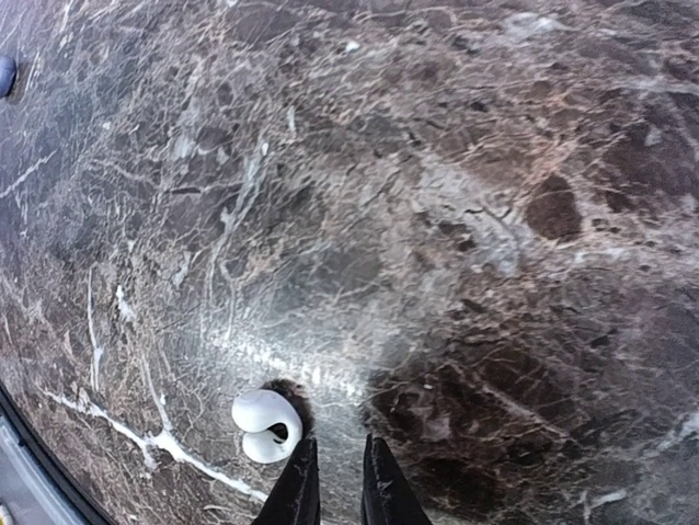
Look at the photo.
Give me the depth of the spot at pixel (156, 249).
Close to 14.3 cm.

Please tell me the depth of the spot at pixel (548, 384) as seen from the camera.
Estimated at 8.8 cm.

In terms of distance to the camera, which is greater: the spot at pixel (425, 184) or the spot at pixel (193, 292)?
The spot at pixel (193, 292), I'd say.

